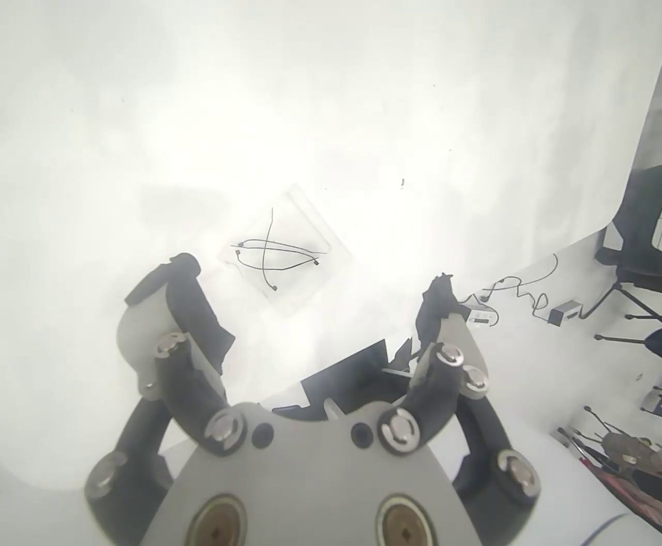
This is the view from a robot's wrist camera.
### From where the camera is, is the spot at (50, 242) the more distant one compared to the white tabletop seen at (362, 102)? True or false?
False.

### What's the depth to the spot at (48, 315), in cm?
It's roughly 19.5 cm from the lens.

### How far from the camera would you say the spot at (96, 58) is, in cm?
About 16.3 cm from the camera.

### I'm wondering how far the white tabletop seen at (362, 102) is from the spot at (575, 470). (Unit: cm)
Just about 43.1 cm.

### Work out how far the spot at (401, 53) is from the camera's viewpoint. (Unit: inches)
I'd estimate 9.2 in.

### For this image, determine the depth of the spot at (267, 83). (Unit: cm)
20.1 cm from the camera.

